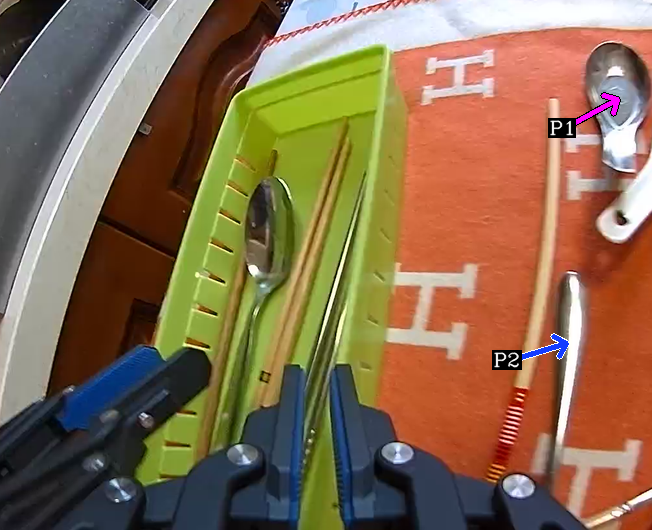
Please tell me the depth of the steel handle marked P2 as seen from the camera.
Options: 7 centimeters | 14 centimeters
14 centimeters
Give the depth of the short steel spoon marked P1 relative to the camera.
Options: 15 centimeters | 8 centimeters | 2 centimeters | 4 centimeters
15 centimeters
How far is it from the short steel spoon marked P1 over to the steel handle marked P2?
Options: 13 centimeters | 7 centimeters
13 centimeters
